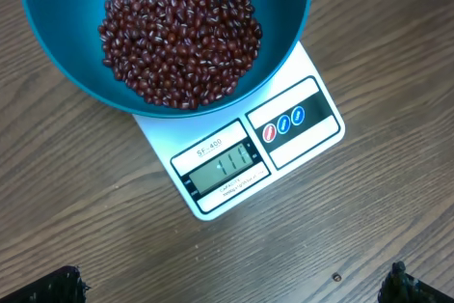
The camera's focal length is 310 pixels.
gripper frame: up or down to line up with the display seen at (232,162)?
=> Down.
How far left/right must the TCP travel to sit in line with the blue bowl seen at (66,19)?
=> Left 11.3 cm.
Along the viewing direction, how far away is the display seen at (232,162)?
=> 26.5 cm.
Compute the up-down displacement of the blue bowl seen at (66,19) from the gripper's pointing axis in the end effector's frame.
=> Up 7.4 cm.
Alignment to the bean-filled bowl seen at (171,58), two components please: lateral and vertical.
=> Left 4.7 cm and up 4.9 cm.
